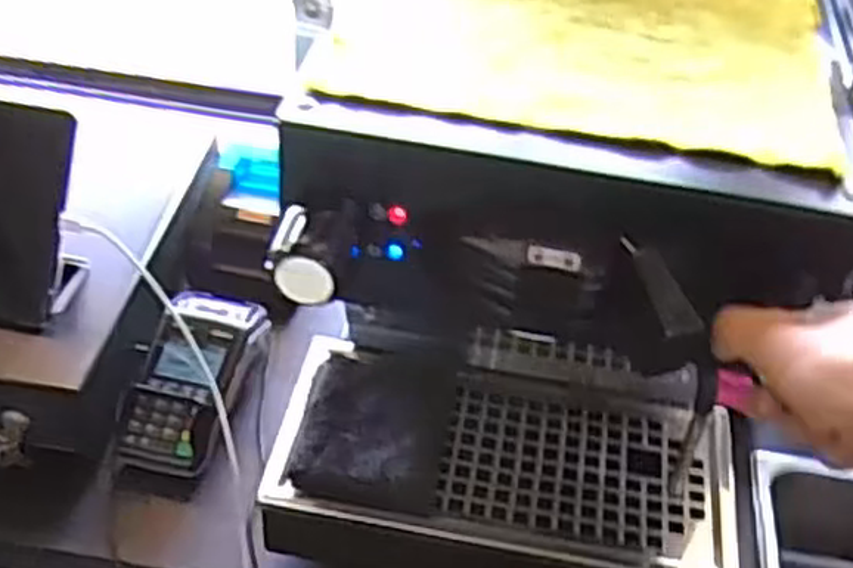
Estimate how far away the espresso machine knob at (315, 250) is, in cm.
50.4
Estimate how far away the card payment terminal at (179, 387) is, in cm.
80.5
